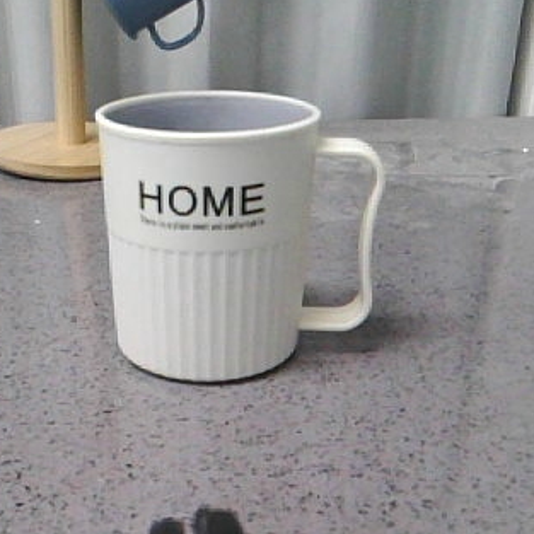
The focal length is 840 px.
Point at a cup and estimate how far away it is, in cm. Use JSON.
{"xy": [208, 237], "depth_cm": 29.4}
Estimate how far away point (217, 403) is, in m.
0.312
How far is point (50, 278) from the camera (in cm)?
42.1
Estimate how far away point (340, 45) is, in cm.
75.0
